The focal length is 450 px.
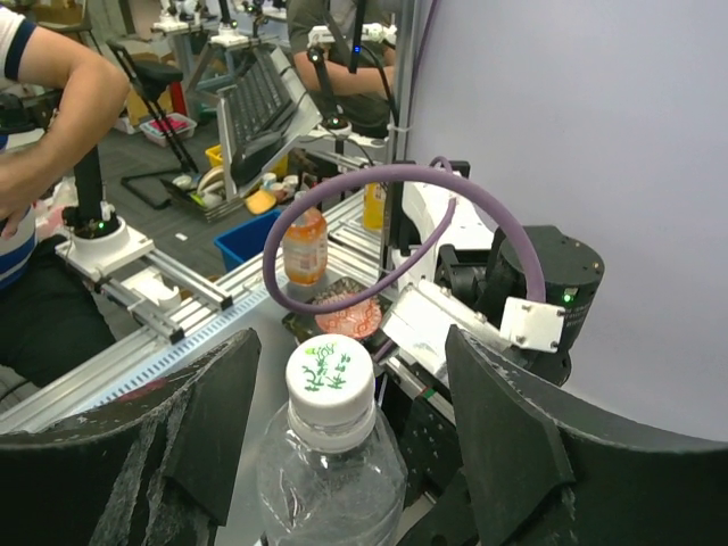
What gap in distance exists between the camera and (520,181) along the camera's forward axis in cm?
70.4

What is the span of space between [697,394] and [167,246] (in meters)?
2.284

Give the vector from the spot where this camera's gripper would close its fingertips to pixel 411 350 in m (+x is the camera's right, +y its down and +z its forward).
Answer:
(0.023, 0.010, 0.032)

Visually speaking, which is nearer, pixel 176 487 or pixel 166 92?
pixel 176 487

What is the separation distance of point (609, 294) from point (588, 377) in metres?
0.185

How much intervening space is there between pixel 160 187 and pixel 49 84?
2.146m

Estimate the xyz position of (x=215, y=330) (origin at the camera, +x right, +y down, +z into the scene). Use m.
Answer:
(-0.290, 0.105, 0.870)

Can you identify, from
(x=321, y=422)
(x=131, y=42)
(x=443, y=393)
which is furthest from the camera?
(x=131, y=42)

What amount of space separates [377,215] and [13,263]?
30.86 inches

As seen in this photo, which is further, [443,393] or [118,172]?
[118,172]

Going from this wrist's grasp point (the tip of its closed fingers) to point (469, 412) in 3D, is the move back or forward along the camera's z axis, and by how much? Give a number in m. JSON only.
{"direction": "back", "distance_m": 0.029}

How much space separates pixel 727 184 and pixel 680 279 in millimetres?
145

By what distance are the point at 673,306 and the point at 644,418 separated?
0.792 feet

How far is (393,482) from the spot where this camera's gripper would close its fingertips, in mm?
69

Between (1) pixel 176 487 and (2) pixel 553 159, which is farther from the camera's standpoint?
(2) pixel 553 159

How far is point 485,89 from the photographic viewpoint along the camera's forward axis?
66.6 centimetres

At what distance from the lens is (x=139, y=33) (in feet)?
14.498

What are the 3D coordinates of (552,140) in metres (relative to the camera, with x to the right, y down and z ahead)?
(0.273, -0.198, 0.642)

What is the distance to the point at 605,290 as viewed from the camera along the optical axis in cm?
70.5

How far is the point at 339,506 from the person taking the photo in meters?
0.160

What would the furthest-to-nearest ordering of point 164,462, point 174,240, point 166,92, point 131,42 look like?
point 131,42
point 166,92
point 174,240
point 164,462

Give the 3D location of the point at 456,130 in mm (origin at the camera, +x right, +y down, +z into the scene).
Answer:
(152, -240, 728)

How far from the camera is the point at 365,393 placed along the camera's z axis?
14.3 centimetres

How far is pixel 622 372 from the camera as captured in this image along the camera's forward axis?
2.488 ft

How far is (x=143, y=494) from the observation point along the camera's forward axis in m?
0.069

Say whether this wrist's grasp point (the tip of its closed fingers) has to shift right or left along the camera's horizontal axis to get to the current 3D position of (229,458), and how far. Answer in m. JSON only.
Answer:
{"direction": "left", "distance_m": 0.031}

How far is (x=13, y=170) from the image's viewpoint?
750 mm
